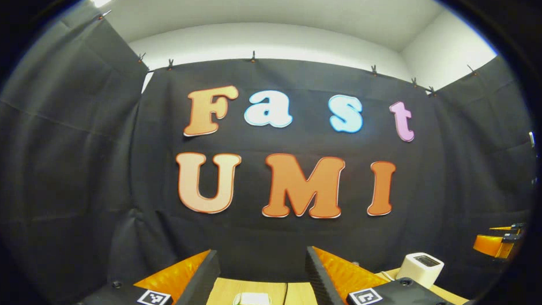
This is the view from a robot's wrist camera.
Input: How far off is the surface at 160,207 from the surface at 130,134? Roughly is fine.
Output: Around 48 cm.
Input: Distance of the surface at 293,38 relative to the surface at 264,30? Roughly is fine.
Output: Around 23 cm.
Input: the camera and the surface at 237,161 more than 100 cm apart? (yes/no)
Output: No.
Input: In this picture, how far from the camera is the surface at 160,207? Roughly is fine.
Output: Around 78 cm.
